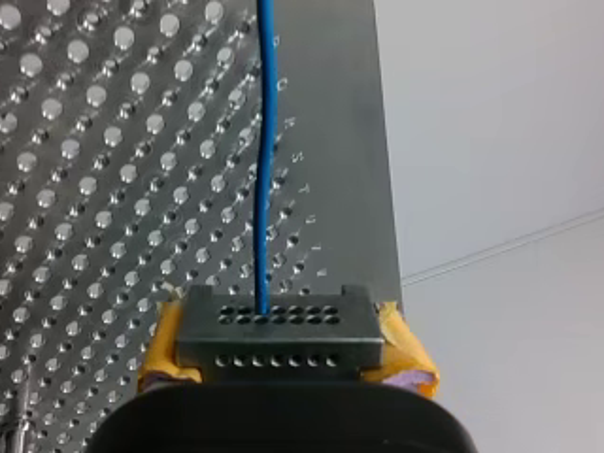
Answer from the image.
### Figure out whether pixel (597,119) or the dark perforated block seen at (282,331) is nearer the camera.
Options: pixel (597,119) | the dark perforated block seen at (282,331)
the dark perforated block seen at (282,331)

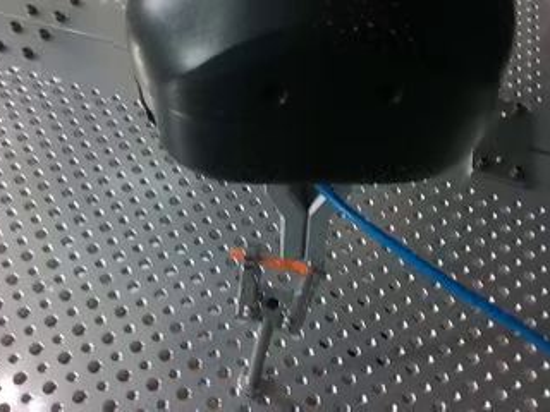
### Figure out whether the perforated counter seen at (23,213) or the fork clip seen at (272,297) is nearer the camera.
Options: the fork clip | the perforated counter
the fork clip

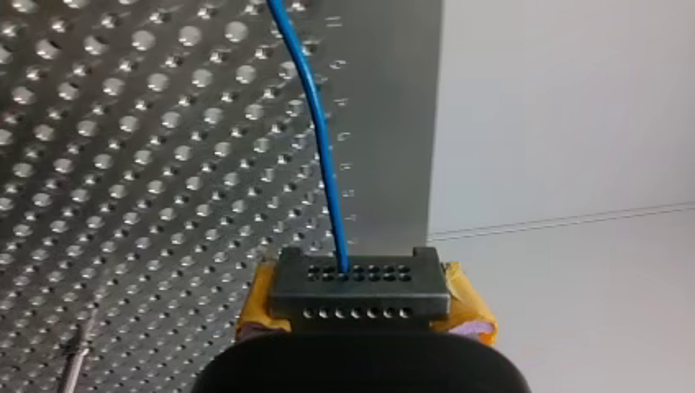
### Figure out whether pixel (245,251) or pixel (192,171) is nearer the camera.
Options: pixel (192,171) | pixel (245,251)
pixel (192,171)

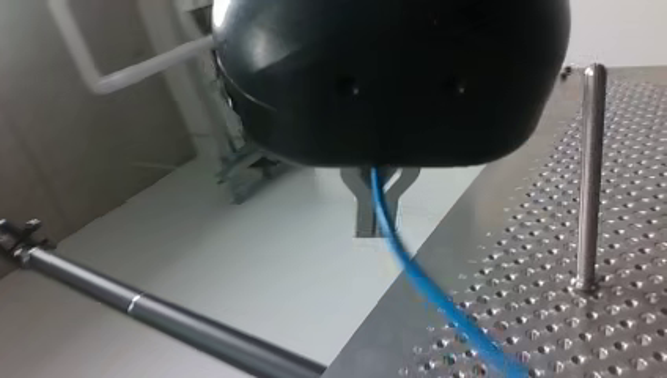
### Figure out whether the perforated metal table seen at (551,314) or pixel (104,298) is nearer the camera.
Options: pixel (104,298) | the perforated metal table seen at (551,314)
the perforated metal table seen at (551,314)

